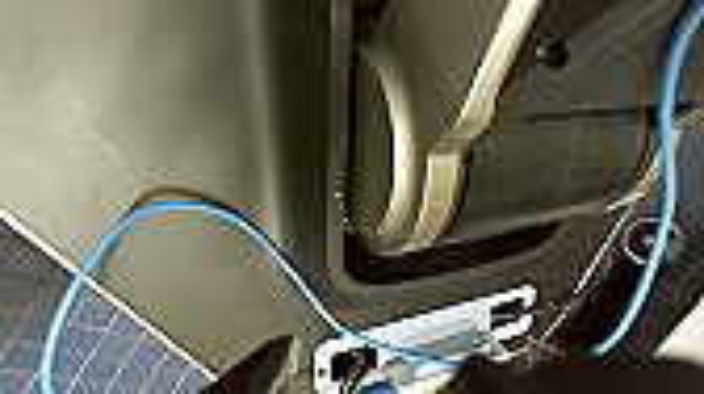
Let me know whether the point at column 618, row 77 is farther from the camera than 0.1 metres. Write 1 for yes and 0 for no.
1
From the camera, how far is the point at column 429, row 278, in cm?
27.4 centimetres.
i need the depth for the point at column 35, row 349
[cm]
54.8 centimetres.
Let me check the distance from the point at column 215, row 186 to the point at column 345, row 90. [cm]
9.5 centimetres.
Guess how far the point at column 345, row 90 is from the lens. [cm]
19.0 centimetres.
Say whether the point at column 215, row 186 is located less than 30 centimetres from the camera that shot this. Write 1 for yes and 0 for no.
1
